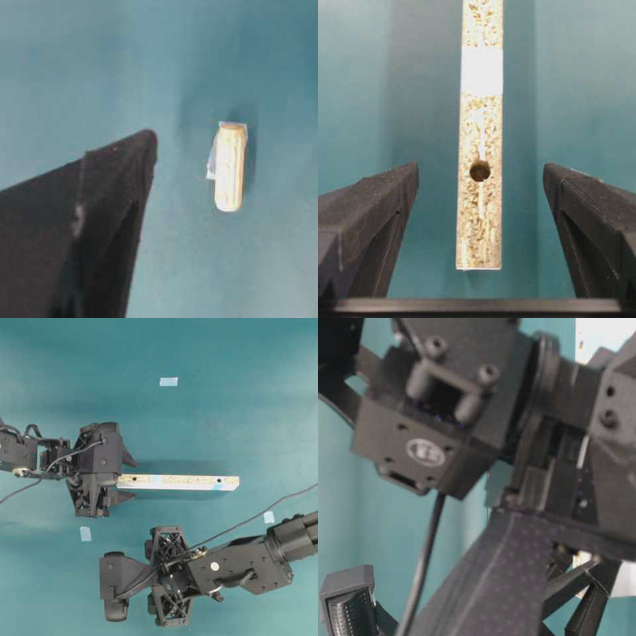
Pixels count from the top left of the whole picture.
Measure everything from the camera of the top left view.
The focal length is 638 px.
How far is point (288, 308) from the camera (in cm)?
16.8
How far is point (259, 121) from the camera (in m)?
0.157
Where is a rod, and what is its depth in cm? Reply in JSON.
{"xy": [230, 166], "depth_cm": 15.3}
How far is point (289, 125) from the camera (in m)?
0.157
